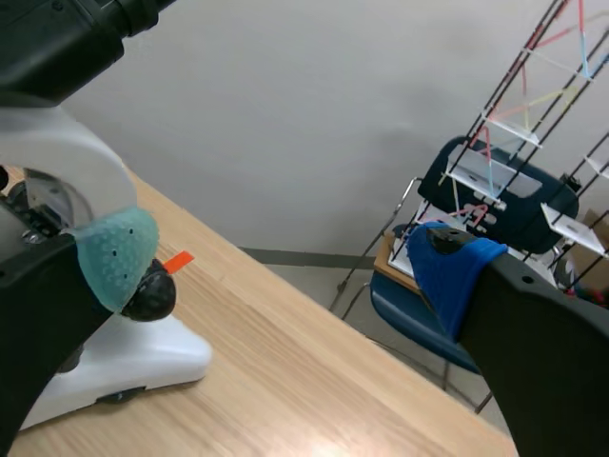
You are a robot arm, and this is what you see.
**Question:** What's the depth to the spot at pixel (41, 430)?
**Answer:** ~32.5 cm.

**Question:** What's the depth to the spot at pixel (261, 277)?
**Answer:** ~54.6 cm.

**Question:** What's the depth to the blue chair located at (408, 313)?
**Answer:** ~104.5 cm.

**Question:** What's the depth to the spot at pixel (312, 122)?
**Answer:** ~119.4 cm.

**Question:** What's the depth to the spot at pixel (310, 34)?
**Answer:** ~100.5 cm.

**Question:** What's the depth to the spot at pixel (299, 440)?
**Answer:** ~39.2 cm.

